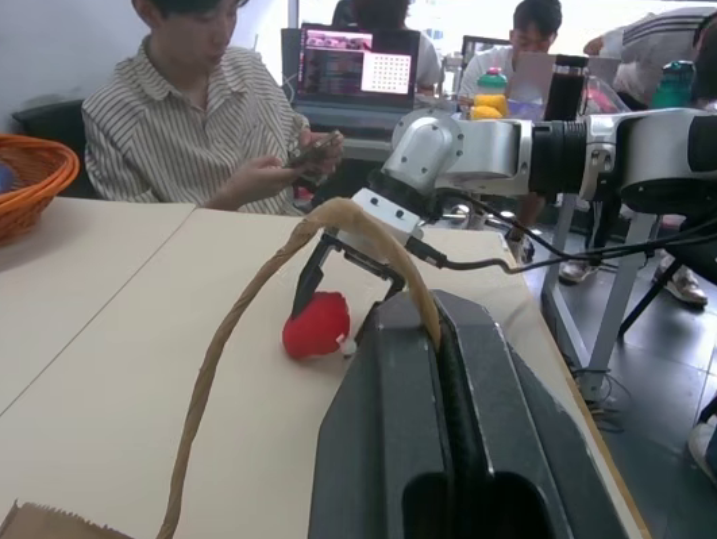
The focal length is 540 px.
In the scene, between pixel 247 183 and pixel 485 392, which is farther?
pixel 247 183

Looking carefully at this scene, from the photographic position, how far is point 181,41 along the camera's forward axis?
86.8 centimetres

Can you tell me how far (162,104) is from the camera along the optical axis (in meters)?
0.93

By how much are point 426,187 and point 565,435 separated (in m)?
0.36

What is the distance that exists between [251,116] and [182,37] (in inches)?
7.34

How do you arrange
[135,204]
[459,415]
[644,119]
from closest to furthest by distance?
[459,415]
[644,119]
[135,204]

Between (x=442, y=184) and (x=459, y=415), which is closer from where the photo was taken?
(x=459, y=415)

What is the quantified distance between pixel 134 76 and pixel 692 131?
870mm

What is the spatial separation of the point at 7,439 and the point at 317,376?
0.22 metres

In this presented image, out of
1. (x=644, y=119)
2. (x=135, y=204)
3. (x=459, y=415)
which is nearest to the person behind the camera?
(x=459, y=415)

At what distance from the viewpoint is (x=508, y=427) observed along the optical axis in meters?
0.06

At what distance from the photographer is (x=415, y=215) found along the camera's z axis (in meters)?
0.41

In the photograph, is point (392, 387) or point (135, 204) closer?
point (392, 387)

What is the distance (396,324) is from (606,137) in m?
0.39

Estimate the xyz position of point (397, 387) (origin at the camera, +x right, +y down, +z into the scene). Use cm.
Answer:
(0.5, 1.5, 6.6)

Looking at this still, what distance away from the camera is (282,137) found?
104.5 cm

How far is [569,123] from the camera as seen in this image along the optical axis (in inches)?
17.02

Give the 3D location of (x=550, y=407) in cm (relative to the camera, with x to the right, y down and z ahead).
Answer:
(2.4, 1.8, 6.7)

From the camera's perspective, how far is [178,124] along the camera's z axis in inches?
37.01

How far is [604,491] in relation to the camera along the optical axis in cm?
6.0

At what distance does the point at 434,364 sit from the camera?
71mm

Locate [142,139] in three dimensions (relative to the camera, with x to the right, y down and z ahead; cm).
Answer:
(-38.1, -23.0, 93.1)

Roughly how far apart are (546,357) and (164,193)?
755 mm
